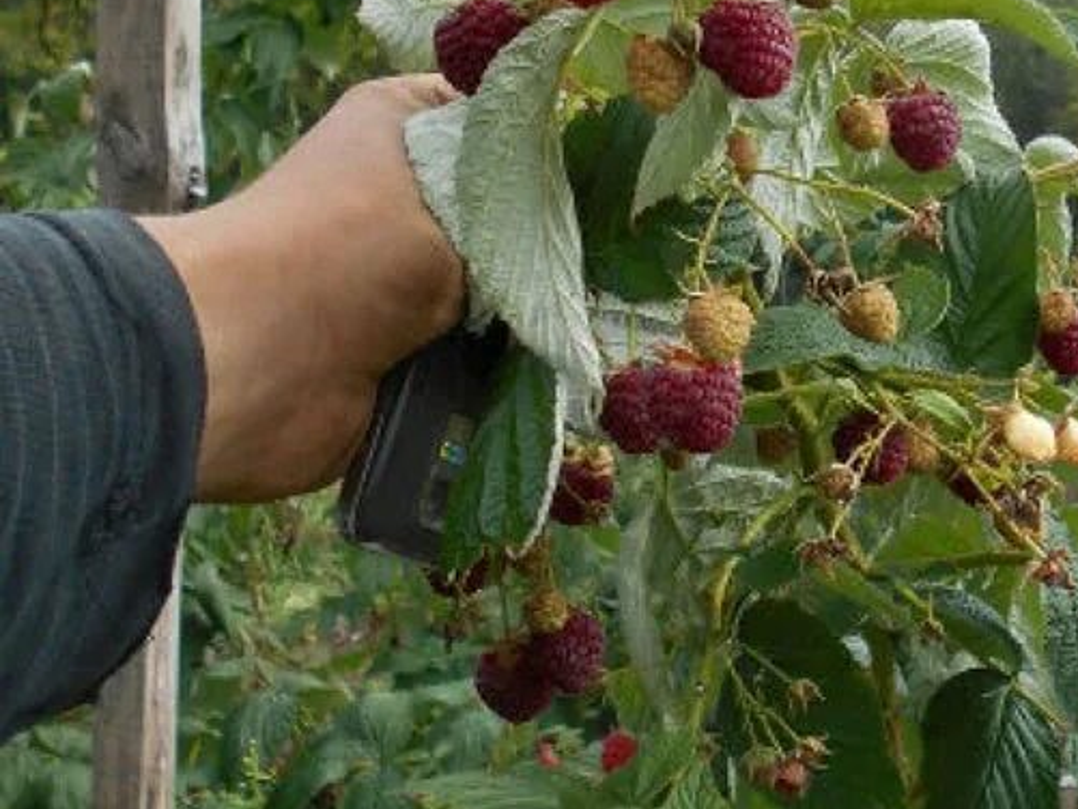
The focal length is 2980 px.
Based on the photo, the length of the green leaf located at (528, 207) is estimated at 100 mm.
